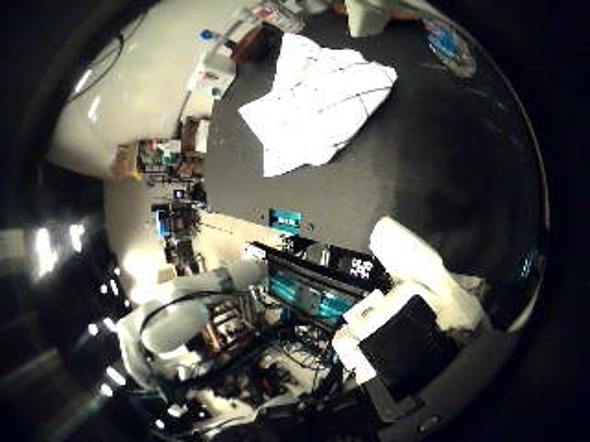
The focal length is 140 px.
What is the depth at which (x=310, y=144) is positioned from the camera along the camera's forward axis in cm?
20.2

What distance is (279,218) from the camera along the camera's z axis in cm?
33.9

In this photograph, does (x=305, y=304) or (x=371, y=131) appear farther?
(x=305, y=304)

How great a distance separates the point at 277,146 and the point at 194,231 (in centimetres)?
501.5

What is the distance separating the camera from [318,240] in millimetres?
252

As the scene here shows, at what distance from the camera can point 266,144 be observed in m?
0.291

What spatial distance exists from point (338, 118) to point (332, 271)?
338mm

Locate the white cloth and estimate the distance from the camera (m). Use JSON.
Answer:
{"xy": [318, 96], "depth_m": 0.167}

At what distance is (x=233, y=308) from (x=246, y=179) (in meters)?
3.311

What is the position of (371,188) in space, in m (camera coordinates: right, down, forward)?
(0.114, -0.043, 0.184)

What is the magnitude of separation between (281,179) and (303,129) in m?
0.116

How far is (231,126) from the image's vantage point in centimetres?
43.5

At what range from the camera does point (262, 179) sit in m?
0.335

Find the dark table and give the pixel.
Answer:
(443, 157)

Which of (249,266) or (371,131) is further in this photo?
(249,266)

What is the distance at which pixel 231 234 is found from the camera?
221.3 centimetres

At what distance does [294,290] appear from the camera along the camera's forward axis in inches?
15.68

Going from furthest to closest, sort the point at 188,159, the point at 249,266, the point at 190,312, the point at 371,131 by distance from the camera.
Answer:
the point at 188,159 > the point at 249,266 > the point at 190,312 > the point at 371,131

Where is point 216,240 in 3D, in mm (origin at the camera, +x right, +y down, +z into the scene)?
(-1605, 459, 2715)
